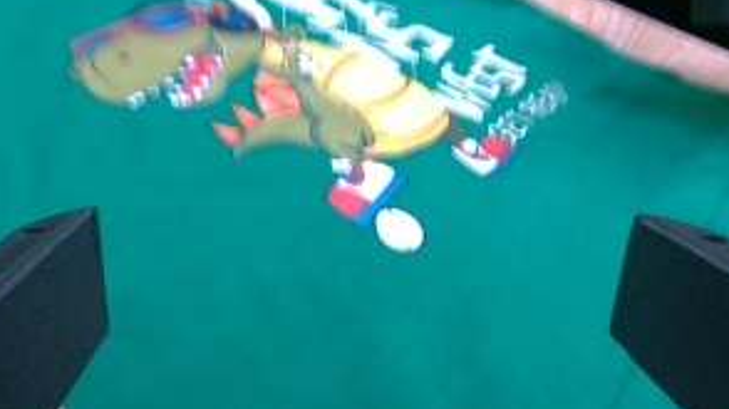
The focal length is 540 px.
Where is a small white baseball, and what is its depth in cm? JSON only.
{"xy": [400, 229], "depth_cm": 19.1}
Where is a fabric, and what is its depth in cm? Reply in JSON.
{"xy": [365, 154], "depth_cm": 21.8}
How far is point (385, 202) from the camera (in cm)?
20.0
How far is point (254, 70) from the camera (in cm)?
25.3
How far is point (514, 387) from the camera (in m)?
0.152
